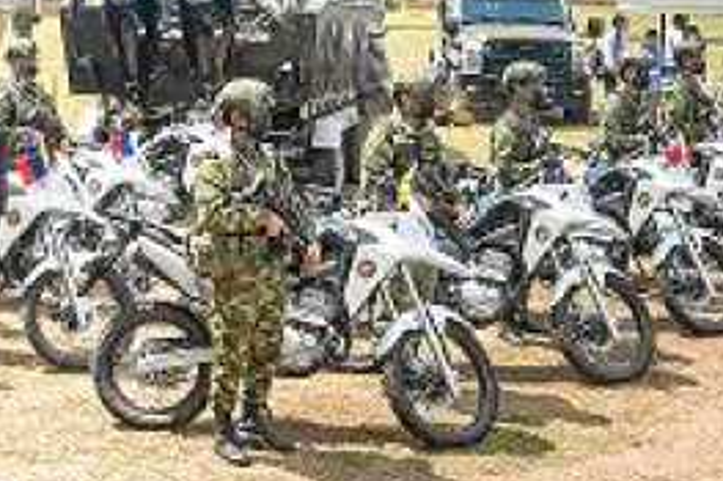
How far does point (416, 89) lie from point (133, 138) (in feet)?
7.86

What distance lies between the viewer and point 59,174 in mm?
8483

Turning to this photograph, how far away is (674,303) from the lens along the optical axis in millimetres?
8658

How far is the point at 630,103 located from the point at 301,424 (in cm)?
496

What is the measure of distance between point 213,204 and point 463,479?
4.82 ft

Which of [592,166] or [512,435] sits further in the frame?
[592,166]

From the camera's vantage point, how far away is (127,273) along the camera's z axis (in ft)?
24.1

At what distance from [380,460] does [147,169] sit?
3.76 meters

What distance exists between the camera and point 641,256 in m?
9.19

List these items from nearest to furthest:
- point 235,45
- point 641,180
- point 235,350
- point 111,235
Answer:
point 235,350
point 111,235
point 641,180
point 235,45

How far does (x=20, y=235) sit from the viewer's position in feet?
27.2

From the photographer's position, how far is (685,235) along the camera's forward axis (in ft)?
28.4

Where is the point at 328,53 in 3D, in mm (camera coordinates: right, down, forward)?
(-281, -1576, 13155)

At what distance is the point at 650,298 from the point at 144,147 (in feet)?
11.4

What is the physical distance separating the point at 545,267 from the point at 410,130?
101 centimetres

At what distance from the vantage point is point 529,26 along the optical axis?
751 inches

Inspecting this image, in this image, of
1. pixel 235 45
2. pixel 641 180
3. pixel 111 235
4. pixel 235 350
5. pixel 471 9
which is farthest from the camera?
pixel 471 9

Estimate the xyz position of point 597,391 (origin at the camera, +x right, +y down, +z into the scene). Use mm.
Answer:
(1143, 732, 7486)

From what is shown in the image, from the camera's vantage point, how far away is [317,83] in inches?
504

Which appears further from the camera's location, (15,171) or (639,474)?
(15,171)

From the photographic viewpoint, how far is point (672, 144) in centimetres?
1092

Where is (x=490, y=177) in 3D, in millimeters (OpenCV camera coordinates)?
(749, -365, 9032)

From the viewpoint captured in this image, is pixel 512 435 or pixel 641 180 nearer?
pixel 512 435
